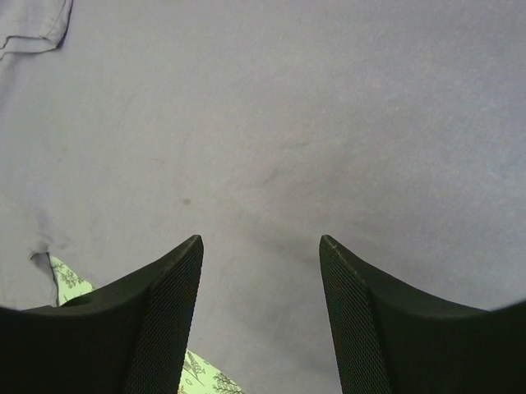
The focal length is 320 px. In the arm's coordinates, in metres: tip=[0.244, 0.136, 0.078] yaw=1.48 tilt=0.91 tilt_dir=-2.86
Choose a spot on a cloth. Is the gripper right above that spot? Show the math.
Cloth: pixel (34, 25)
Spot straight below the gripper: (305, 226)
Gap right in the picture ≈ -0.263 m
Gap up in the picture ≈ 0.178 m
Picture right, in the arm's axes = (cos(yaw), sin(yaw)) = (cos(1.48), sin(1.48)) = (0.091, 0.996)
Picture up, in the arm's axes = (-sin(yaw), cos(yaw)) = (-0.996, 0.091)
Move = gap right · picture right + gap up · picture up = -0.263 · (0.091, 0.996) + 0.178 · (-0.996, 0.091) = (-0.201, -0.246) m
Target = tip + move = (0.244, 0.136) + (-0.201, -0.246) = (0.043, -0.110) m
Distance to move = √((-0.201)² + (-0.246)²) = 0.318 m
Lined up (within 0.02 m)? 0.318 ≥ 0.02, so no
